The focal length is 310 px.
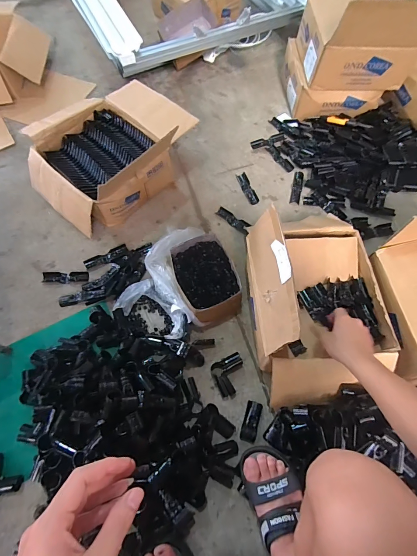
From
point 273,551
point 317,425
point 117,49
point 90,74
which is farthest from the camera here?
point 90,74

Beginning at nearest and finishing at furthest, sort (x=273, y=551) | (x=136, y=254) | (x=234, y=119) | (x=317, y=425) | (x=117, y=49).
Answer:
(x=273, y=551) → (x=317, y=425) → (x=136, y=254) → (x=117, y=49) → (x=234, y=119)

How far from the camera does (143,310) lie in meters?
0.843

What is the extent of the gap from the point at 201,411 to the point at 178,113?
2.768 feet

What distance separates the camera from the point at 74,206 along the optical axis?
895 mm

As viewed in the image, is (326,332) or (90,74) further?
(90,74)

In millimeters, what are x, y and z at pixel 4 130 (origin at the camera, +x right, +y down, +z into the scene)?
(-744, -537, 1133)

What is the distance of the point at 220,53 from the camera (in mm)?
1297

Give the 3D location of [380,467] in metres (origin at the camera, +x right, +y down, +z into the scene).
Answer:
(0.178, 0.196, 0.321)

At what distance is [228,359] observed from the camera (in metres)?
0.751

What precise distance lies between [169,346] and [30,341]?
379mm

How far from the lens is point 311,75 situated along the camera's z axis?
3.259ft

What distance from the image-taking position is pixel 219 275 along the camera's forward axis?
32.69 inches

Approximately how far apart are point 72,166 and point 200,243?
46.4 cm

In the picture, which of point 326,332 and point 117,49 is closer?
point 326,332

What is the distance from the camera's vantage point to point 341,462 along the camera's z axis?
1.080 feet

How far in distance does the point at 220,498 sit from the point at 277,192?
0.840 metres

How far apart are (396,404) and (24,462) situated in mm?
754

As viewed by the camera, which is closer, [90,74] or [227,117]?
[227,117]

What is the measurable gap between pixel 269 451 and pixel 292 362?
191mm

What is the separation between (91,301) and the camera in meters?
0.845

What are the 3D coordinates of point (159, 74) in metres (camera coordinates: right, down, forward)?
(-0.198, -0.816, 1.250)

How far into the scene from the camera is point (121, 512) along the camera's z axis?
27.6 cm
